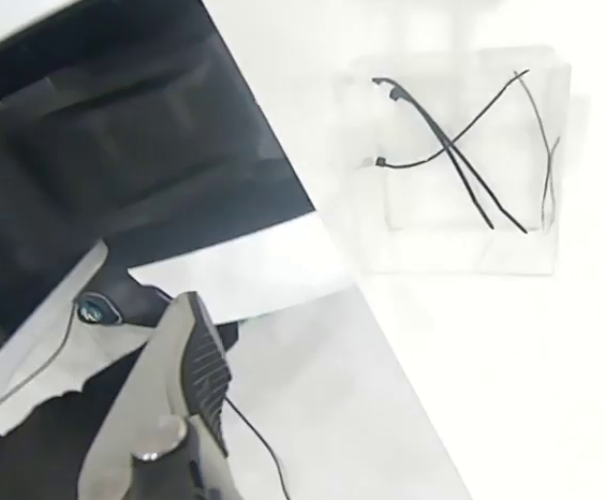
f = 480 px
Input: Which sits closer to the camera, pixel x=120, y=201 or pixel x=217, y=452, in this frame?
Output: It looks like pixel x=217, y=452 is nearer.
Input: please estimate depth for pixel x=529, y=200
A rough figure will do.
Output: Roughly 9 inches.
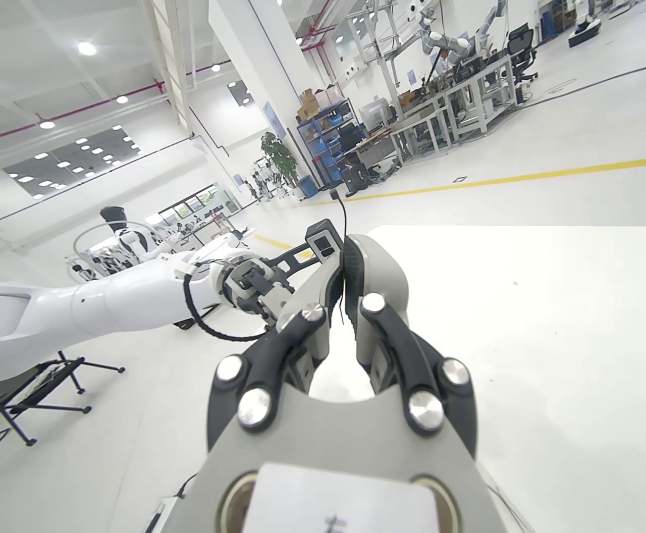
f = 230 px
Input: Which sits closer to the camera, pixel x=187, y=333 or pixel x=240, y=65, in this frame?
Output: It looks like pixel x=187, y=333 is nearer.
Input: please estimate depth for pixel x=379, y=301
A rough figure will do.
Output: Roughly 3 inches.
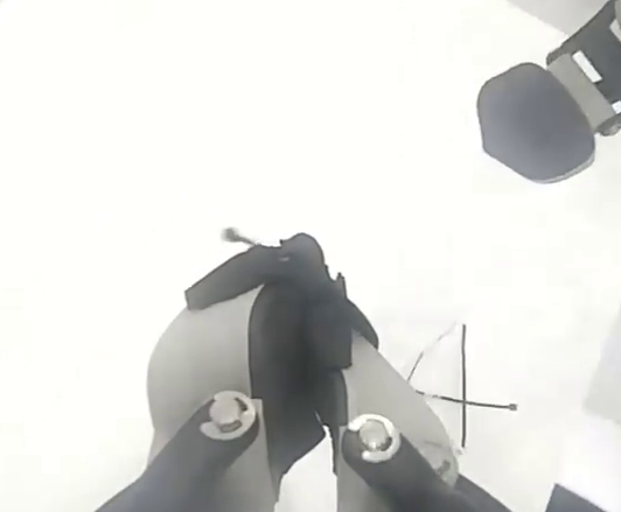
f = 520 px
Input: Which sits closer to the camera, pixel x=515, y=49 or pixel x=61, y=274, in this frame?
Output: It looks like pixel x=61, y=274 is nearer.
Input: please estimate depth for pixel x=290, y=300
A rough figure will do.
Output: Roughly 5 inches.
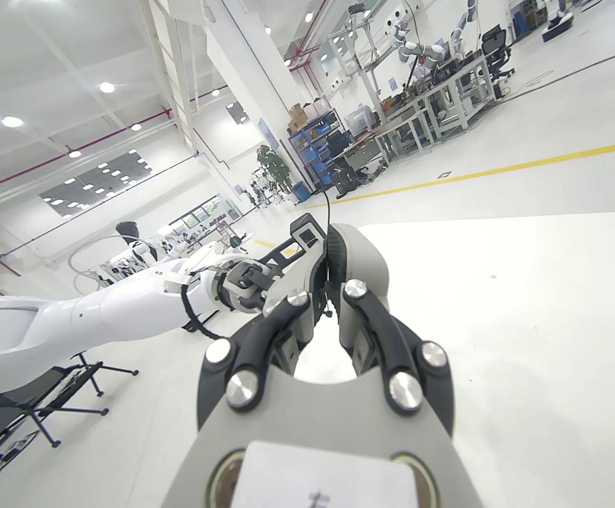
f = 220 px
Input: Which sits closer to the camera, pixel x=486, y=315 or pixel x=477, y=388, in this frame?
Output: It looks like pixel x=477, y=388 is nearer.
Input: please estimate depth for pixel x=181, y=100
A rough figure will do.
Output: Roughly 214 inches.
